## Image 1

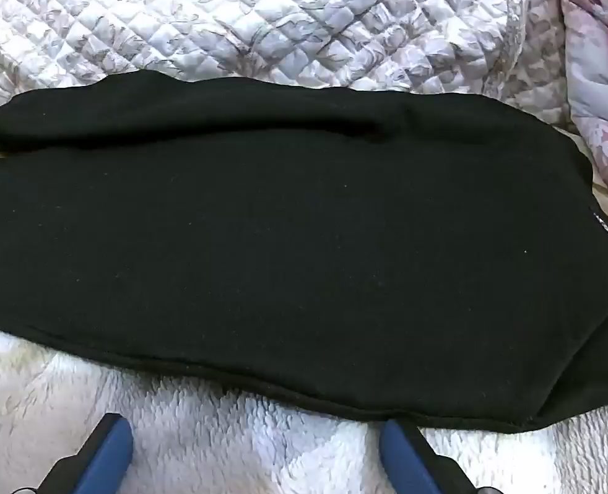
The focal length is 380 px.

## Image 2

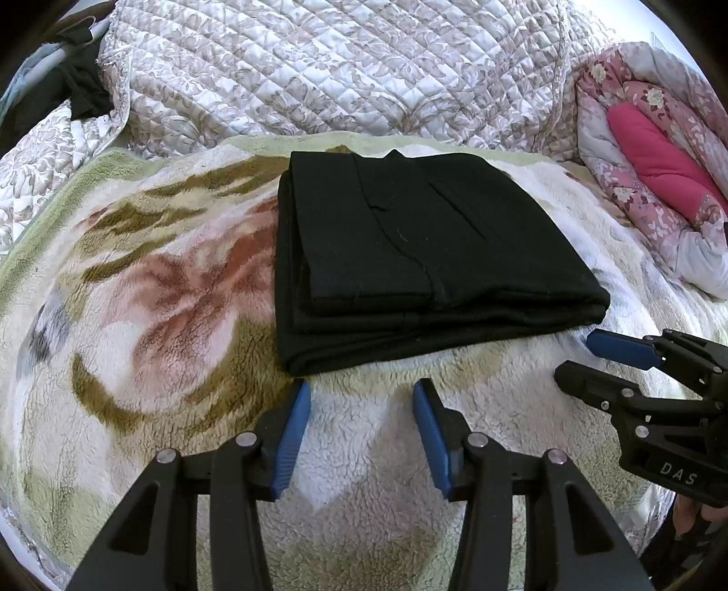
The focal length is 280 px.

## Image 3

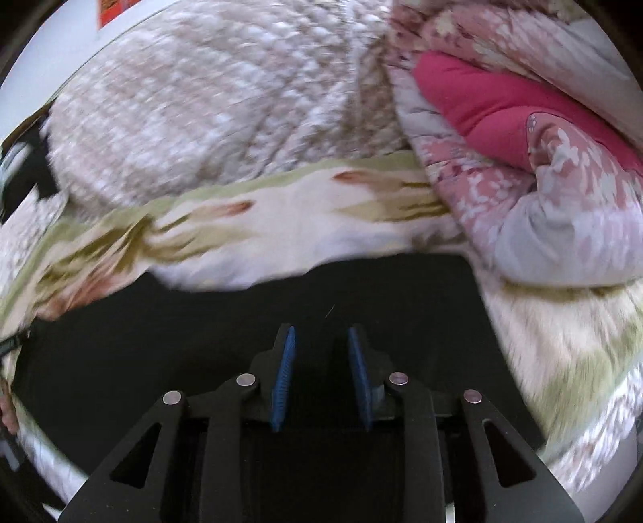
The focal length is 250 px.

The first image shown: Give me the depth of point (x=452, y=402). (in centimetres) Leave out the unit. 10.5
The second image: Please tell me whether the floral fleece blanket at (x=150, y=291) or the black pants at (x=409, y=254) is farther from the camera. floral fleece blanket
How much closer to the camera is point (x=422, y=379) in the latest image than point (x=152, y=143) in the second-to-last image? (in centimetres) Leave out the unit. 18.7
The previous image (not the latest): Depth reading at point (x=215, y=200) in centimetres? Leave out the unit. 23.2
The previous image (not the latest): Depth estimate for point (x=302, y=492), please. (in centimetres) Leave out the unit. 9.3
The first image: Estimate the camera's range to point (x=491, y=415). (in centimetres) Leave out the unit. 10.3
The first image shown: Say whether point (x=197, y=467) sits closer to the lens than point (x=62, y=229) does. yep
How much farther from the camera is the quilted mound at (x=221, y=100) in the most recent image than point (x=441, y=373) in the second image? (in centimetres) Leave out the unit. 21.5
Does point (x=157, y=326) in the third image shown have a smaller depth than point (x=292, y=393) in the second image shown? nope
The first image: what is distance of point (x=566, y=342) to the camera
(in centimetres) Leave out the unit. 11.4
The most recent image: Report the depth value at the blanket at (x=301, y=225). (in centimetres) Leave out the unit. 27.7
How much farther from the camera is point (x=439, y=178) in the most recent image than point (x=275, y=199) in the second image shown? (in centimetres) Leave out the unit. 5.0
